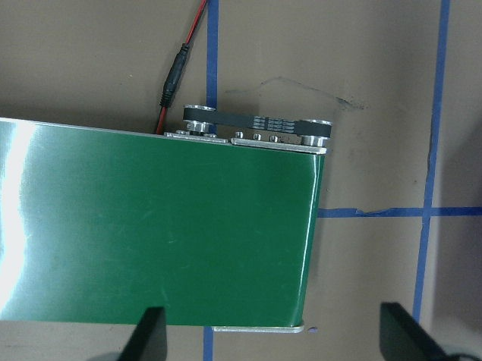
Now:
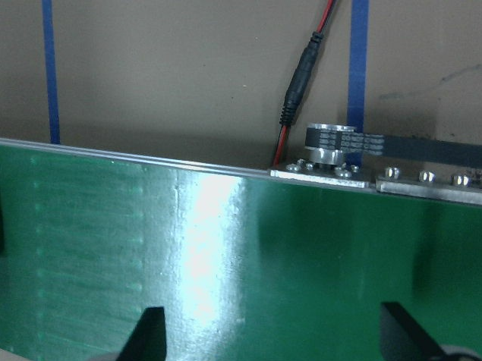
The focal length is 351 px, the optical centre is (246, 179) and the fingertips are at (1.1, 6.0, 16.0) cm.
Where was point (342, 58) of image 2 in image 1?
[202, 64]
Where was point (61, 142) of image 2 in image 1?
out of view
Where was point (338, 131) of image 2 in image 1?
[205, 110]
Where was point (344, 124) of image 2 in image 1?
[208, 106]
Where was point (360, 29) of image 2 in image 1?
[213, 45]
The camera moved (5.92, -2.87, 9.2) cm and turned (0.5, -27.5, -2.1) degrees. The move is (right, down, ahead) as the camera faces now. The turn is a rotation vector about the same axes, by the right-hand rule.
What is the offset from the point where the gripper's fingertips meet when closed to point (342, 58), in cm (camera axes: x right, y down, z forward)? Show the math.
In image 1: (202, 64)
Lens distortion: small
Without the rotation = (202, 64) rotated by (-0.5, 27.5, 2.1) degrees = (381, 62)
Shift in x = 381 - 342 = 39 px
Pixels from centre = 381 - 246 = 135 px
Depth = (focal length * move right - pixels from centre * move ahead) / shift = (351 * 5.92 - 135 * 9.2) / 39 = (2077.92 - 1242) / 39 = 835.92 / 39 = 21.4 cm
Right of the camera = (x - centre x) * depth / focal length = (342 - 246) * 21.4 / 351 = 5.9 cm
Down from the camera = (y - centre y) * depth / focal length = (58 - 179) * 21.4 / 351 = -7.4 cm
Offset = (right, down, depth) - fingertips = (5.9, -7.4, 21.4) - (1.1, 6.0, 16.0) = (4.8, -13.4, 5.4) cm
Between the fingers? no
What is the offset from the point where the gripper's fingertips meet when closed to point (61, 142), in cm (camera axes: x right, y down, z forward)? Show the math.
In image 1: out of view, so can't triangulate
Estimated depth ~ 29.9 cm
Right of the camera = (x - centre x) * depth / focal length = (61 - 246) * 29.9 / 351 = -15.8 cm
Down from the camera = (y - centre y) * depth / focal length = (142 - 179) * 29.9 / 351 = -3.2 cm
Offset = (right, down, depth) - fingertips = (-15.8, -3.2, 29.9) - (1.1, 6.0, 16.0) = (-16.9, -9.2, 13.9) cm
Between the fingers? no
